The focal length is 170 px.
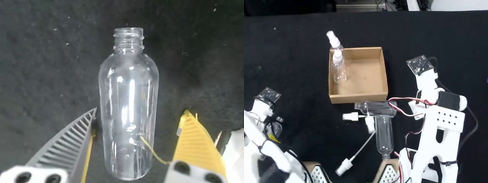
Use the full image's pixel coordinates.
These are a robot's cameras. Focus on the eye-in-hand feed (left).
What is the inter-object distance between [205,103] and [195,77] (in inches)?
1.00

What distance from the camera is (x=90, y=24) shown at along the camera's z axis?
0.460 ft

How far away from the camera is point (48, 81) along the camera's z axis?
6.46 inches

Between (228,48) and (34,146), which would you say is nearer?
(228,48)

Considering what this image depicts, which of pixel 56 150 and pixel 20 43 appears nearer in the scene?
pixel 56 150

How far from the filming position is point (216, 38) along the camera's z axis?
0.417 feet

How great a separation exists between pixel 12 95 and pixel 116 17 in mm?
128

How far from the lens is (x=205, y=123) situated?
0.507 ft

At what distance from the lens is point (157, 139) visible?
171 mm

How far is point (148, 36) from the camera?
136 millimetres

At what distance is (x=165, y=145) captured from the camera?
0.171 m

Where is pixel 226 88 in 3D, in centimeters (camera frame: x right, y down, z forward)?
(8.5, -0.2, 14.1)

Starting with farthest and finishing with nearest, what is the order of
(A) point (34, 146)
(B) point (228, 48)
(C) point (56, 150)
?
(A) point (34, 146) → (B) point (228, 48) → (C) point (56, 150)

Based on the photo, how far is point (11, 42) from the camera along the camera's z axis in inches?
5.94

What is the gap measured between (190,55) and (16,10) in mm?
145

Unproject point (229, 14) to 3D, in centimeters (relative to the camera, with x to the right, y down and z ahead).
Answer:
(7.6, -5.3, 11.9)

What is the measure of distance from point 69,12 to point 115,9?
0.037 m
